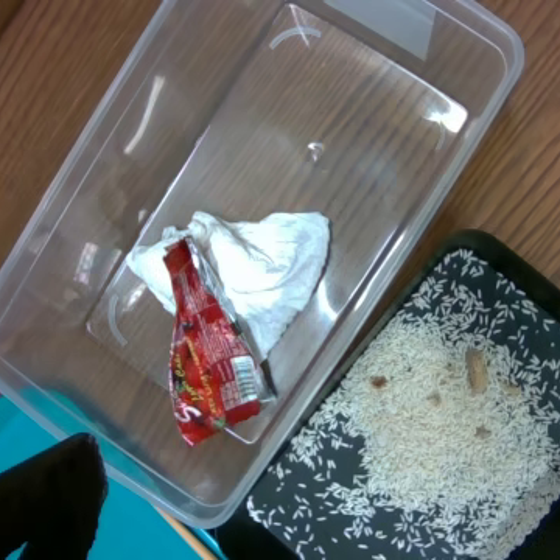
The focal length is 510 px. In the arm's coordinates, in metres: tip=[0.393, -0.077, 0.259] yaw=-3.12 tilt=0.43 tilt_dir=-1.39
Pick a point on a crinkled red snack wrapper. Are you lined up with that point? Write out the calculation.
Crinkled red snack wrapper: pixel (217, 378)
Spot straight below the gripper: (371, 326)
Error right in the picture ≈ -0.104 m
Error up in the picture ≈ -0.035 m
Picture right, in the arm's axes = (cos(yaw), sin(yaw)) = (cos(-3.12), sin(-3.12)) = (-1.000, -0.022)
Picture up, in the arm's axes = (-sin(yaw), cos(yaw)) = (0.022, -1.000)
Move = error right × picture right + error up × picture up = -0.104 × (-1.000, -0.022) + (-0.035) × (0.022, -1.000) = (0.103, 0.037) m
Target = tip + move = (0.393, -0.077) + (0.103, 0.037) = (0.496, -0.040) m
Length of the move = √(0.103² + 0.037²) = 0.109 m
Lined up (within 0.02 m)? 0.109 ≥ 0.02, so no
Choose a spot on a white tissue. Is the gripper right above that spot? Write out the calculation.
White tissue: pixel (265, 254)
Spot straight below the gripper: (371, 326)
Error right in the picture ≈ -0.073 m
Error up in the picture ≈ 0.051 m
Picture right, in the arm's axes = (cos(yaw), sin(yaw)) = (cos(-3.12), sin(-3.12)) = (-1.000, -0.022)
Picture up, in the arm's axes = (-sin(yaw), cos(yaw)) = (0.022, -1.000)
Move = error right × picture right + error up × picture up = -0.073 × (-1.000, -0.022) + 0.051 × (0.022, -1.000) = (0.074, -0.049) m
Target = tip + move = (0.393, -0.077) + (0.074, -0.049) = (0.467, -0.126) m
Length of the move = √(0.074² + (-0.049)²) = 0.089 m
Lined up (within 0.02 m)? 0.089 ≥ 0.02, so no
